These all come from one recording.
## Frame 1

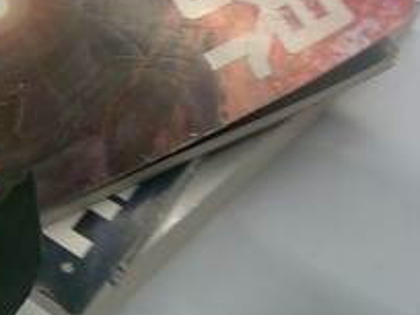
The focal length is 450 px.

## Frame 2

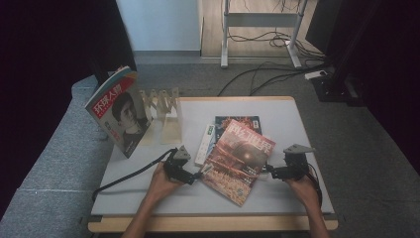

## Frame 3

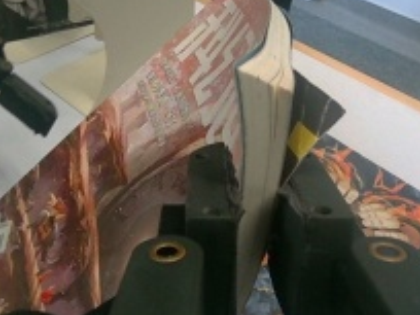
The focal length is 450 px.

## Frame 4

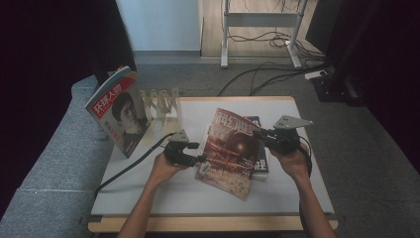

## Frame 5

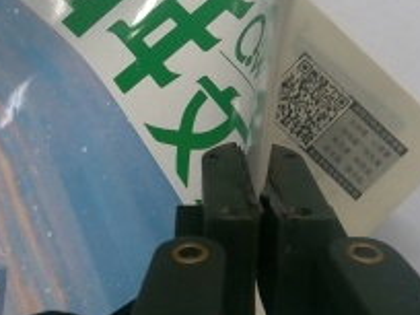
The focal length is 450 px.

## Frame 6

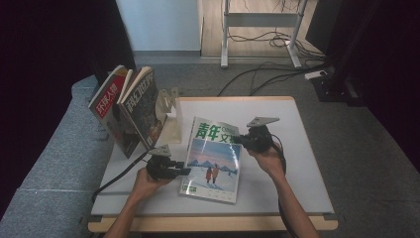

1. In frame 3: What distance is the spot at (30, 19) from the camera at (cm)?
49.9 cm
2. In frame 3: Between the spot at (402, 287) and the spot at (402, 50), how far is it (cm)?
185.7 cm
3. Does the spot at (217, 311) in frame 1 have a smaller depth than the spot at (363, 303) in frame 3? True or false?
False
